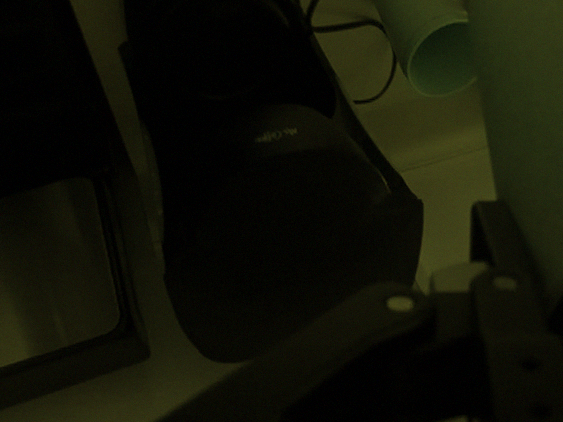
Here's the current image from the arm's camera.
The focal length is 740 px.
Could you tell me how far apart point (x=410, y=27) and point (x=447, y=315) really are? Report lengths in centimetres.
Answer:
roughly 61.7 cm
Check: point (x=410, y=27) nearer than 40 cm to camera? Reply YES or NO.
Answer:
NO
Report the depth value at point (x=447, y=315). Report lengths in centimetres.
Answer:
roughly 12.5 cm
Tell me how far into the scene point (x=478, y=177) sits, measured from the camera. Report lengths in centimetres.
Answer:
roughly 86.2 cm
